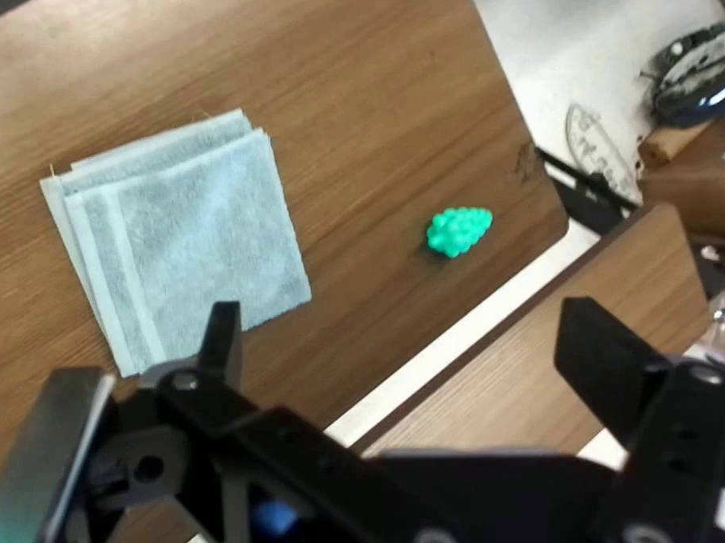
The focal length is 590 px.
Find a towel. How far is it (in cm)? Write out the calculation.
Location: (197, 240)
Edges: (80, 279), (286, 202)
Size in the image = sqrt((286 - 80)^2 + (279 - 202)^2) = 220 px
Real size ≈ 18.4 cm
Depth = focal length * real size / size in the image = 590 * 18.4 / 220 = 49.3 cm
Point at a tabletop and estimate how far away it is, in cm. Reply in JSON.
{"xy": [352, 80], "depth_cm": 53.4}
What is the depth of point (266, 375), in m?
0.536
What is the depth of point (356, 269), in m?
0.555
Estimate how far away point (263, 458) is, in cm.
8.6
